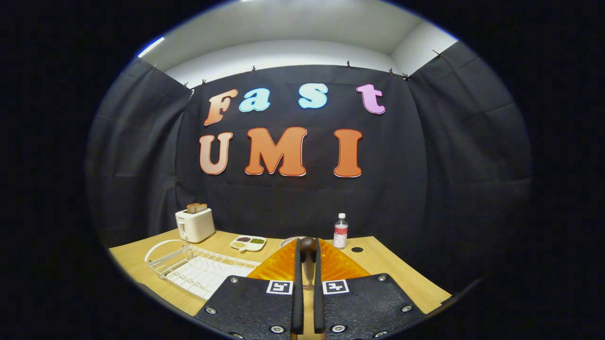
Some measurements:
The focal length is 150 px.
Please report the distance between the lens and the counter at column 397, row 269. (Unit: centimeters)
The counter at column 397, row 269 lies at roughly 35 centimetres from the camera.

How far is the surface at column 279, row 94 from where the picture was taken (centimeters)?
Seen from the camera, the surface at column 279, row 94 lies at a depth of 84 centimetres.

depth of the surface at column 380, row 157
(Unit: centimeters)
From the viewpoint of this photo, the surface at column 380, row 157 is 79 centimetres away.

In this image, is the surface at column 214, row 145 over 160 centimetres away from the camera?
no

